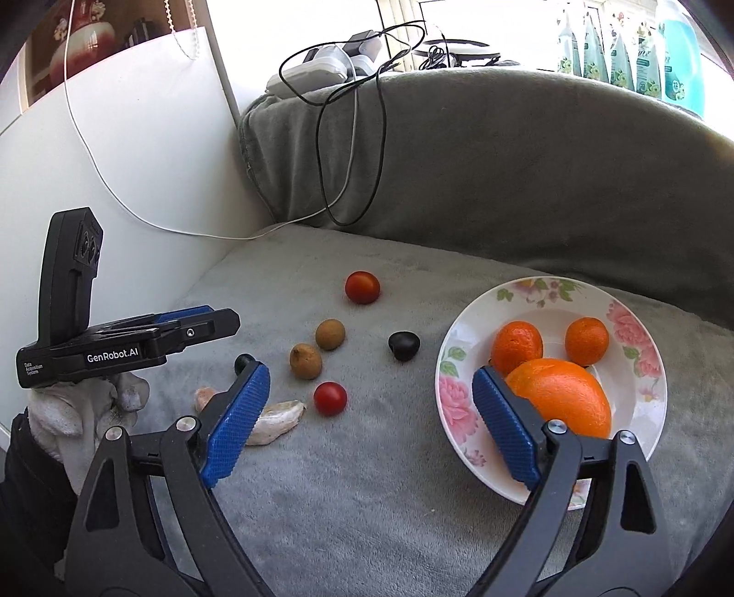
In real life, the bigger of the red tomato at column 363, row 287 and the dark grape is the red tomato.
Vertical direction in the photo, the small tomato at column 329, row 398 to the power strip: up.
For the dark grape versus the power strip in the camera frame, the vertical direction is down.
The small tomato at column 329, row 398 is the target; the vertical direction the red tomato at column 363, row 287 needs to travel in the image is down.
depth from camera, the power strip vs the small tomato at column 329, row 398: farther
